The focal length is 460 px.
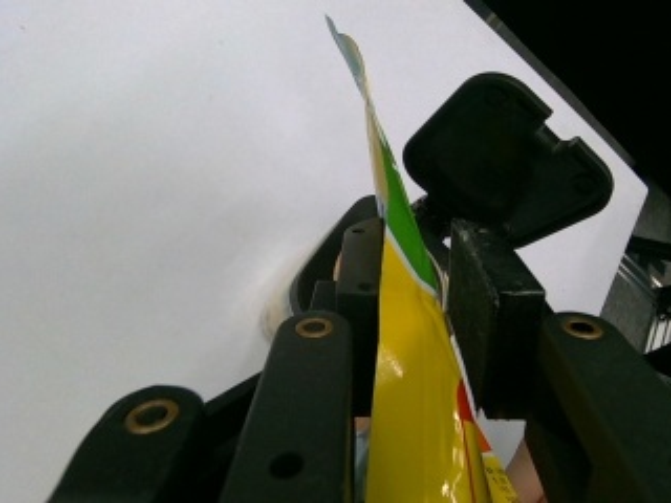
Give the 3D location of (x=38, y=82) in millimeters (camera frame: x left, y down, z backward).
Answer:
(161, -92, -261)

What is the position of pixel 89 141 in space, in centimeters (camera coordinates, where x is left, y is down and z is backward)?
(13.4, -6.0, -26.1)

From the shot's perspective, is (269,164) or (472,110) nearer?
(472,110)

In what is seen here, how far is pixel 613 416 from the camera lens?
0.05m

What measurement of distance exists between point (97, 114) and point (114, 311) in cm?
11.3

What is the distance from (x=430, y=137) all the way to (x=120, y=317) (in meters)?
0.18

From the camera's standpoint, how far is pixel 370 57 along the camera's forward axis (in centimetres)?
34.7

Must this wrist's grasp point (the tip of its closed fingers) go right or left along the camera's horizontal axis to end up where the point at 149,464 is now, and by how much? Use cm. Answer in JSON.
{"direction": "left", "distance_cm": 4.1}

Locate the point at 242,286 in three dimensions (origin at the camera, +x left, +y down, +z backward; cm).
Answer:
(5.3, 2.0, -26.7)

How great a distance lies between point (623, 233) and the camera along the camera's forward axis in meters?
0.39

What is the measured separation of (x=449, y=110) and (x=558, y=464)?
0.14 metres

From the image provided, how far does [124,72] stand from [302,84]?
11.0 cm

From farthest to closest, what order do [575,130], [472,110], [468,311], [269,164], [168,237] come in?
[575,130]
[269,164]
[168,237]
[472,110]
[468,311]

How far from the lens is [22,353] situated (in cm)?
22.3

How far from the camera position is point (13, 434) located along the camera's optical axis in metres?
0.21

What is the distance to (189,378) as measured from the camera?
244 mm

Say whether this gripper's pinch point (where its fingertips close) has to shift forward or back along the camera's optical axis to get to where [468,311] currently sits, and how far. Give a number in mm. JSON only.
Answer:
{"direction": "back", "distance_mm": 20}

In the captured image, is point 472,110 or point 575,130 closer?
point 472,110

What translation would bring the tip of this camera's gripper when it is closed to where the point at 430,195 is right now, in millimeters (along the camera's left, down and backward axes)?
(-27, -29, -105)

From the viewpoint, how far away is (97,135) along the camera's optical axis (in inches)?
10.36

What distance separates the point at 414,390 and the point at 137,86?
0.27 meters

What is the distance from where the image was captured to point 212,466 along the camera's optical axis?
0.07 m

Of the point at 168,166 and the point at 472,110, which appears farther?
the point at 168,166

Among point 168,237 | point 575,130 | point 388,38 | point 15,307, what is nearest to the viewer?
point 15,307

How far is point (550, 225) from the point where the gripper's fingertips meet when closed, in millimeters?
107

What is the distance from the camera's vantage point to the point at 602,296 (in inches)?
14.18

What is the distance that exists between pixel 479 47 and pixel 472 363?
382mm
